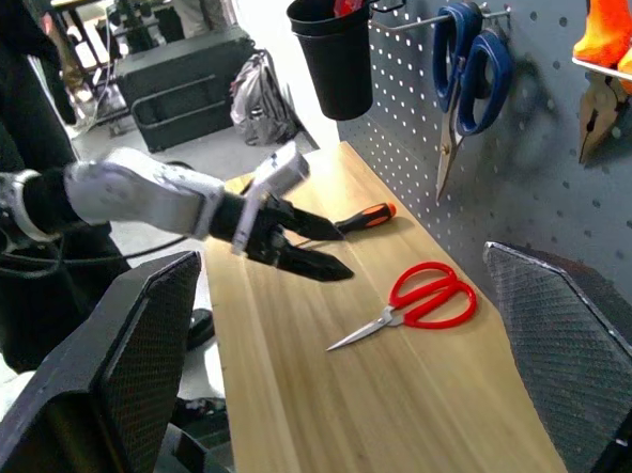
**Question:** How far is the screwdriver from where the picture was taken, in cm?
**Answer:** 57.0 cm

